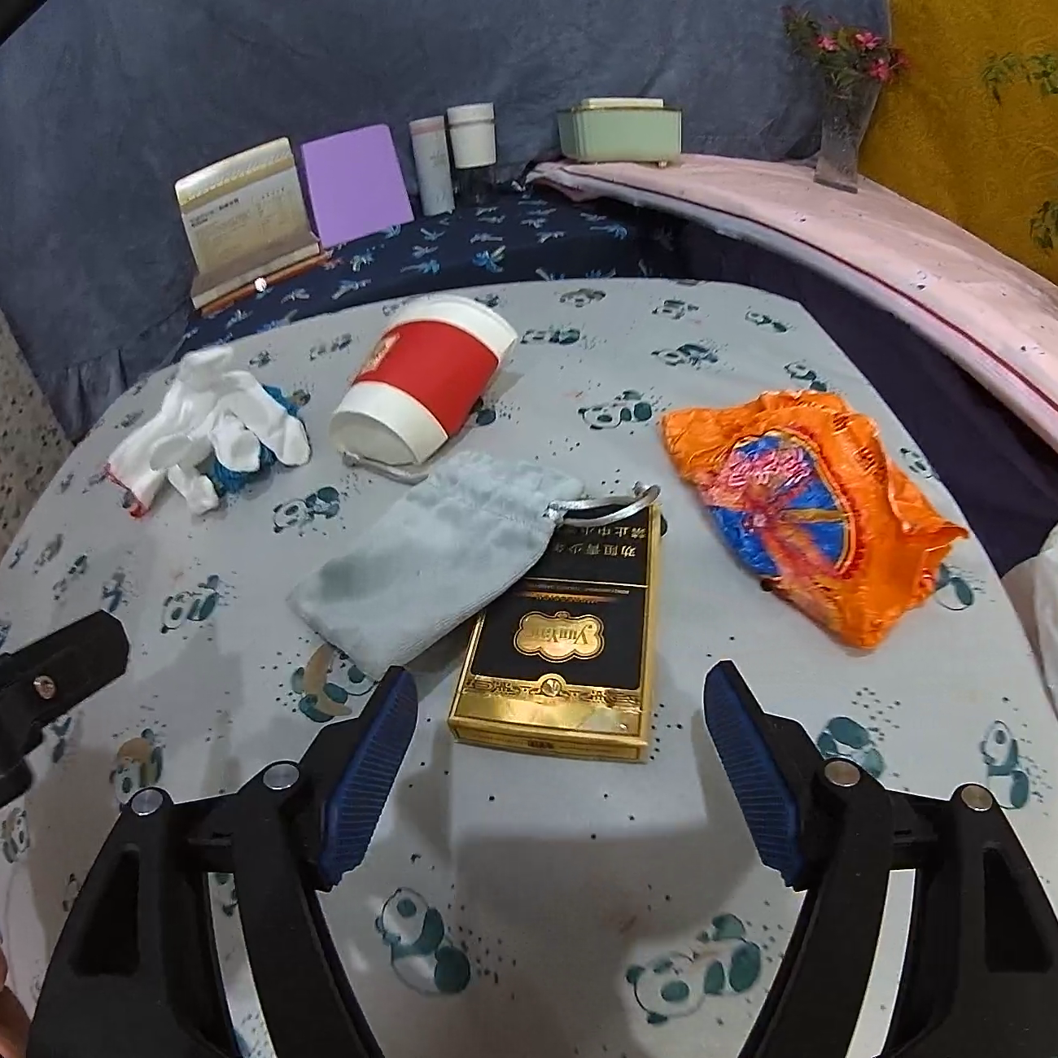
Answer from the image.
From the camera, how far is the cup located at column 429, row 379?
about 21.4 cm
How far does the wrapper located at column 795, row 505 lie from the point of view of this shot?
about 18.0 cm
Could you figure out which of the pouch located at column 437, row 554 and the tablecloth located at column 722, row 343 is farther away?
the tablecloth
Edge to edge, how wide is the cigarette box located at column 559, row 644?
about 5.2 cm
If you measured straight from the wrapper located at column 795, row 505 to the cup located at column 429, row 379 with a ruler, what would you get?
about 16.5 cm
